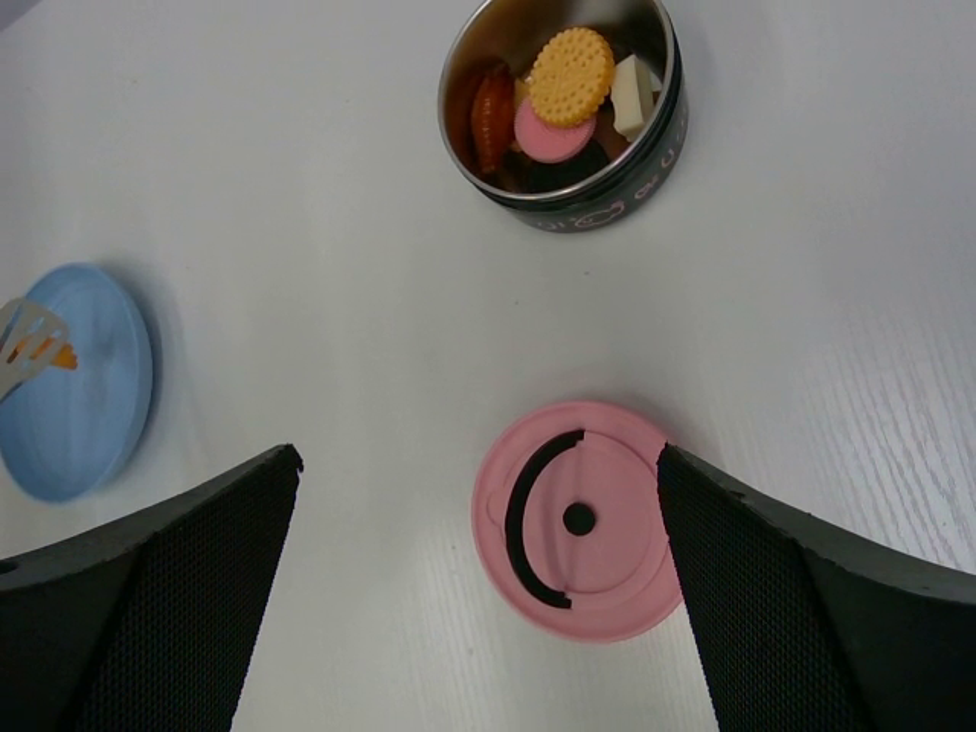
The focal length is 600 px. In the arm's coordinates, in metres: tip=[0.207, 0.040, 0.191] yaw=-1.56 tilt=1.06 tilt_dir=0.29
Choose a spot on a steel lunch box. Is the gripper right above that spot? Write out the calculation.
Steel lunch box: pixel (610, 206)
Where the gripper would land: (621, 450)
Offset right in the image ≈ 0.000 m
Offset up in the image ≈ 0.122 m
Image right, in the arm's axes = (cos(yaw), sin(yaw)) = (cos(-1.56), sin(-1.56)) = (0.011, -1.000)
Image up, in the arm's axes = (-sin(yaw), cos(yaw)) = (1.000, 0.011)
Move = offset right * image right + offset up * image up = 0.000 * (0.011, -1.000) + 0.122 * (1.000, 0.011) = (0.122, 0.001) m
Target = tip + move = (0.207, 0.040) + (0.122, 0.001) = (0.329, 0.041) m
Length of the move = sqrt(0.122^2 + 0.001^2) = 0.122 m
Lined up (within 0.02 m)? 0.122 >= 0.02, so no
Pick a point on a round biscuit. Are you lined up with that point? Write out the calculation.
Round biscuit: pixel (569, 75)
Where the gripper would land: (621, 450)
Offset right in the image ≈ -0.015 m
Offset up in the image ≈ 0.188 m
Image right, in the arm's axes = (cos(yaw), sin(yaw)) = (cos(-1.56), sin(-1.56)) = (0.011, -1.000)
Image up, in the arm's axes = (-sin(yaw), cos(yaw)) = (1.000, 0.011)
Move = offset right * image right + offset up * image up = -0.015 * (0.011, -1.000) + 0.188 * (1.000, 0.011) = (0.188, 0.017) m
Target = tip + move = (0.207, 0.040) + (0.188, 0.017) = (0.395, 0.057) m
Length of the move = sqrt(0.188^2 + 0.017^2) = 0.189 m
Lined up (within 0.02 m)? 0.189 >= 0.02, so no
